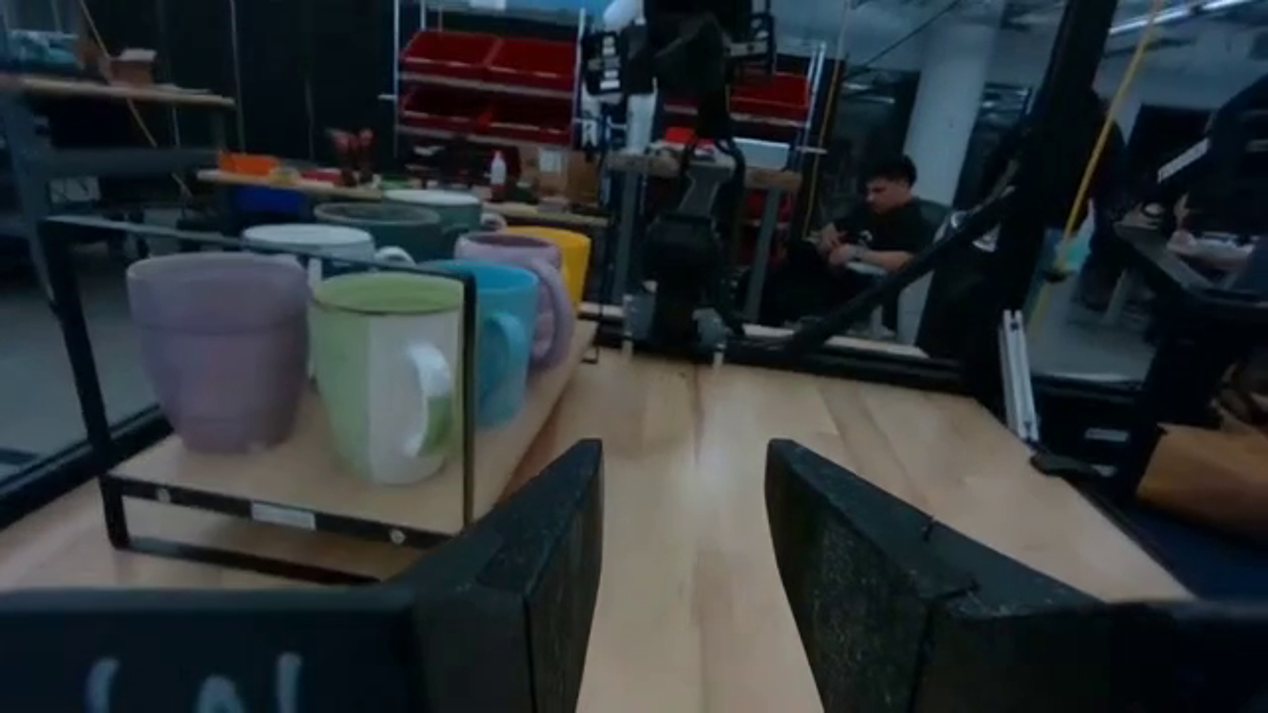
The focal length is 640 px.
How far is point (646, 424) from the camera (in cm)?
57.1
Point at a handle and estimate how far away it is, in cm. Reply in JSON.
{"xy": [432, 373], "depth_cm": 31.1}
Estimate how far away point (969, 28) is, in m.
3.97
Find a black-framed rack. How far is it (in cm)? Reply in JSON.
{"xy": [121, 488], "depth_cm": 33.2}
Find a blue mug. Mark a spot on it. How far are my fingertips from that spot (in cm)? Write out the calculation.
Where the fingertips would meet: at (697, 475), depth ≈ 11.0 cm
Blue mug: at (508, 304), depth ≈ 40.0 cm
Forward = object depth - fingertip depth = 40.0 - 11.0 = 29.0 cm
Right of the fingertips ≈ -9.1 cm
Down from the fingertips ≈ -5.6 cm
Straight-line distance = sqrt(forward^2 + right^2 + down^2) = sqrt(29.0^2 + (-9.1)^2 + (-5.6)^2) = 30.9 cm
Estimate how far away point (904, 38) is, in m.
3.95
